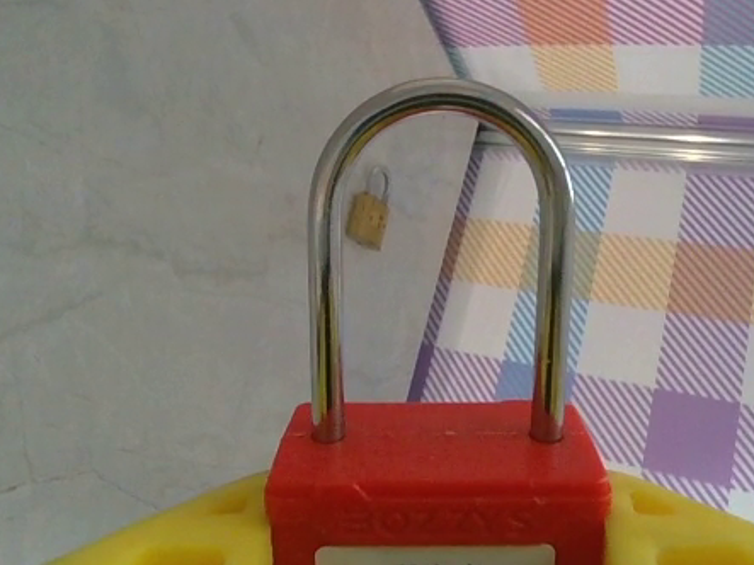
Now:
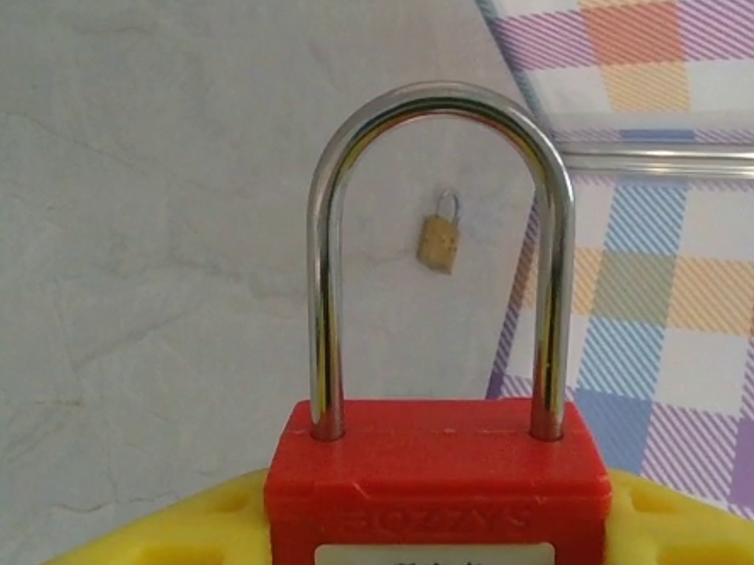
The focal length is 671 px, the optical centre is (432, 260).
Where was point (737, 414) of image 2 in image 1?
[653, 384]
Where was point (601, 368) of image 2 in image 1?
[528, 341]
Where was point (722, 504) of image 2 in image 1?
[637, 470]
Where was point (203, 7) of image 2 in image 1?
out of view
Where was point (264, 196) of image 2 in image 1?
[187, 174]
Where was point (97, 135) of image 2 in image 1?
[7, 112]
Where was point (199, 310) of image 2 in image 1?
[119, 289]
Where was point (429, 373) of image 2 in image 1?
[358, 347]
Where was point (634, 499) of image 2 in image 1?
on the gripper
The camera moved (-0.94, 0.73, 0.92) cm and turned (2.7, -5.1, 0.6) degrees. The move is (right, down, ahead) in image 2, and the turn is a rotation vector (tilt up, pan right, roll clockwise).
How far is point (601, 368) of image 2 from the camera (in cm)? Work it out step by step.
Same point in image 1: (528, 341)
Lens distortion: small
With the camera's turn undone = (528, 341) rotated by (-2.7, 5.1, -0.6) degrees = (592, 374)
Disparity in x = 592 - 601 = -9 px, too small to triangulate
Depth ~ 77.3 cm
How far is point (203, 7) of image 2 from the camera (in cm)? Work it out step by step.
Same point in image 1: out of view, so can't triangulate
Depth ~ 33.9 cm
